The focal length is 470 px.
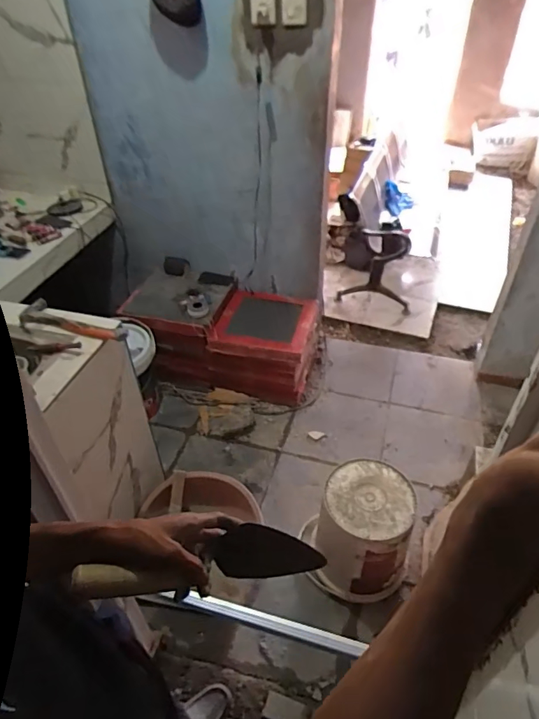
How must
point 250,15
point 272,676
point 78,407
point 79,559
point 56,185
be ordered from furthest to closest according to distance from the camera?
1. point 56,185
2. point 250,15
3. point 272,676
4. point 78,407
5. point 79,559

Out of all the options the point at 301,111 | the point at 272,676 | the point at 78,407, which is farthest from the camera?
the point at 301,111

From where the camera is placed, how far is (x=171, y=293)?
6.610 ft

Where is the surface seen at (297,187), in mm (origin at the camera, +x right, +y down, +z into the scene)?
(112, -698, 1894)

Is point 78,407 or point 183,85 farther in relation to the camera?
point 183,85

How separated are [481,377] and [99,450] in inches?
66.09

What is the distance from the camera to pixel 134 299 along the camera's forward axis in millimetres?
2001

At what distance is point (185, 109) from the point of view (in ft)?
5.693

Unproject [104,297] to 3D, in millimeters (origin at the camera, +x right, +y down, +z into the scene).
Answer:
(-747, -282, 2119)

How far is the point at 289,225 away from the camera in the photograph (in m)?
1.998

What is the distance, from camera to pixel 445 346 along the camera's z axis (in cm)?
263.3

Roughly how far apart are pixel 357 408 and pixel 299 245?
761mm

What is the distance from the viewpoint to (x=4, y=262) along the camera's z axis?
1.645 meters

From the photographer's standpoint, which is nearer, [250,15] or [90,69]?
[250,15]

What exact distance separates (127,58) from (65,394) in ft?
4.170

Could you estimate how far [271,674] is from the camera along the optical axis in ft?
4.245

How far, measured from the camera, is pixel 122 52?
1.633 metres

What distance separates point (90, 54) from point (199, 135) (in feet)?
1.488

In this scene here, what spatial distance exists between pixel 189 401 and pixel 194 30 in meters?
1.385

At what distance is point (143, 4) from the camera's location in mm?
1494

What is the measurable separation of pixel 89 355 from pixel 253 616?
72.5 cm

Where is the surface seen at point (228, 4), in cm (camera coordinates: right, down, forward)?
(-13.1, -113.4, 149.2)

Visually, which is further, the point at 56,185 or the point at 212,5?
the point at 56,185
